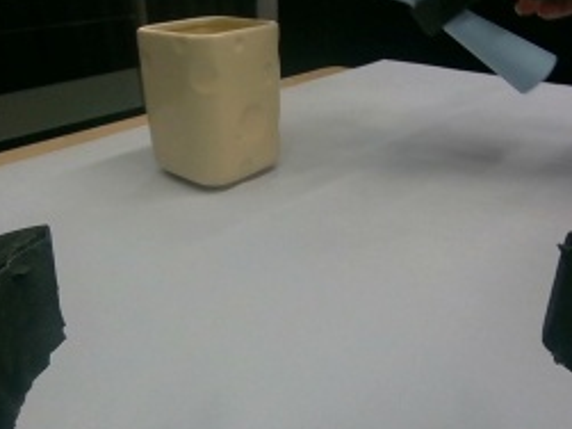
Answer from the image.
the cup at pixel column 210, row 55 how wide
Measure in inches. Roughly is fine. 4 in.
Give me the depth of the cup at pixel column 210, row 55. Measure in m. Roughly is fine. 0.32 m.
